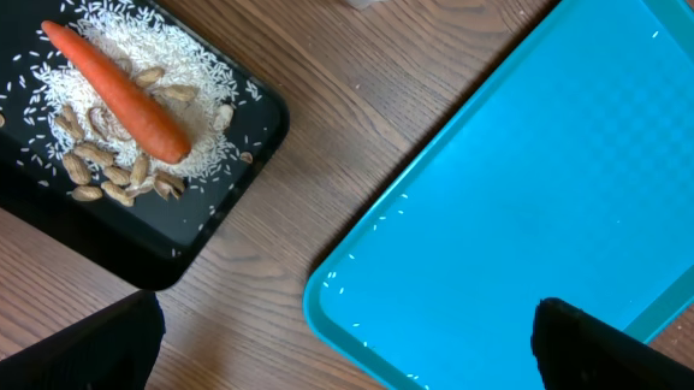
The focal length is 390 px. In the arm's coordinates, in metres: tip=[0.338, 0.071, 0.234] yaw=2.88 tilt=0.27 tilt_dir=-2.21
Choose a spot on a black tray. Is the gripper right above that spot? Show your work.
Black tray: at (143, 240)
Spot straight below the gripper: (319, 157)
Gap right in the image ≈ -0.148 m
Gap up in the image ≈ -0.070 m
Image right, in the arm's axes = (cos(yaw), sin(yaw)) = (cos(2.88), sin(2.88)) = (-0.966, 0.259)
Image up, in the arm's axes = (-sin(yaw), cos(yaw)) = (-0.259, -0.966)
Move = gap right × image right + gap up × image up = -0.148 × (-0.966, 0.259) + (-0.070) × (-0.259, -0.966) = (0.161, 0.029) m
Goal = tip + move = (0.338, 0.071) + (0.161, 0.029) = (0.499, 0.100) m
Length of the move = √(0.161² + 0.029²) = 0.164 m
Lined up (within 0.02 m)? 0.164 ≥ 0.02, so no
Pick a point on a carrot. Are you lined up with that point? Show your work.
Carrot: at (156, 131)
Spot straight below the gripper: (319, 157)
Gap right in the image ≈ -0.117 m
Gap up in the image ≈ 0.026 m
Image right, in the arm's axes = (cos(yaw), sin(yaw)) = (cos(2.88), sin(2.88)) = (-0.966, 0.259)
Image up, in the arm's axes = (-sin(yaw), cos(yaw)) = (-0.259, -0.966)
Move = gap right × image right + gap up × image up = -0.117 × (-0.966, 0.259) + 0.026 × (-0.259, -0.966) = (0.106, -0.055) m
Goal = tip + move = (0.338, 0.071) + (0.106, -0.055) = (0.444, 0.016) m
Length of the move = √(0.106² + (-0.055)²) = 0.119 m
Lined up (within 0.02 m)? 0.119 ≥ 0.02, so no
